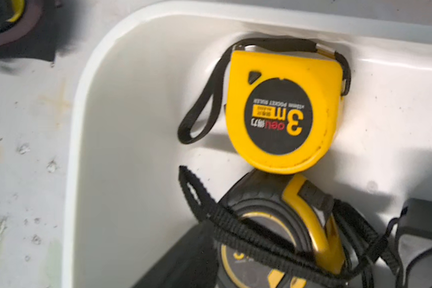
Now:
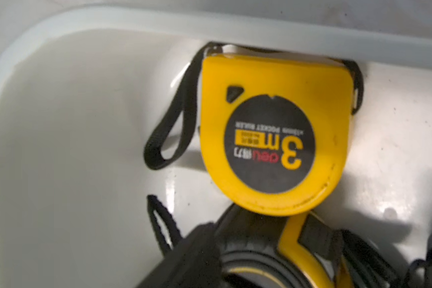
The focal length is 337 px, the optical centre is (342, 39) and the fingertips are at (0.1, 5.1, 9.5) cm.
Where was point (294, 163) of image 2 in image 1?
[296, 131]
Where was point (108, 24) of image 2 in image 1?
[182, 12]
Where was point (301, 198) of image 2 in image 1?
[300, 158]
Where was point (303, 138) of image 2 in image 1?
[304, 111]
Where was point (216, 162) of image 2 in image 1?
[236, 130]
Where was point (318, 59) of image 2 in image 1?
[318, 54]
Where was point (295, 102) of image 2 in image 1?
[299, 83]
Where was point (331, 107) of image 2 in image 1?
[326, 87]
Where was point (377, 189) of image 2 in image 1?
[362, 164]
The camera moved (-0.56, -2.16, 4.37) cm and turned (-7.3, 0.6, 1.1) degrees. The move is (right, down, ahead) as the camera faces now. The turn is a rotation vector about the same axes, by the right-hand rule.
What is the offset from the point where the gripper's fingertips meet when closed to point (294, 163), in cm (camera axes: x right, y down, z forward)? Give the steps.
In image 1: (296, 131)
Lens distortion: small
Without the rotation = (296, 131) rotated by (7.3, -0.6, -1.1) degrees = (295, 87)
Parallax in y = 87 - 163 = -76 px
Pixels from centre = 87 - 39 = 48 px
Depth = (focal length · move down - pixels from centre · move ahead) / parallax = (337 · (-2.16) - 48 · 4.37) / (-76) = (-727.92 - 209.76) / (-76) = -937.68 / (-76) = 12.3 cm
Right of the camera ≈ -1.8 cm
Down from the camera ≈ 4.2 cm
From the fingertips = (right, down, depth) - fingertips = (-1.8, 4.2, 12.3) - (0.1, 5.1, 9.5) = (-1.9, -0.9, 2.8) cm
Between the fingers? no
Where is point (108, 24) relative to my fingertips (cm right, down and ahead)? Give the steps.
In image 1: (182, 12)
Lens distortion: small
Without the rotation = (182, 12) rotated by (7.3, -0.6, -1.1) degrees = (174, -29)
Parallax in x = 174 - 108 = 66 px
Pixels from centre = 174 - 342 = -168 px
Depth = (focal length · move right - pixels from centre · move ahead) / parallax = (337 · (-0.56) - (-168) · 4.37) / 66 = (-188.72 - (-734.16)) / 66 = 545.44 / 66 = 8.3 cm
Right of the camera = (x - centre x) · depth / focal length = (108 - 342) · 8.3 / 337 = -5.8 cm
Down from the camera = (y - centre y) · depth / focal length = (24 - 39) · 8.3 / 337 = -0.4 cm
From the fingertips = (right, down, depth) - fingertips = (-5.8, -0.4, 8.3) - (0.1, 5.1, 9.5) = (-5.9, -5.5, -1.2) cm
Between the fingers? no
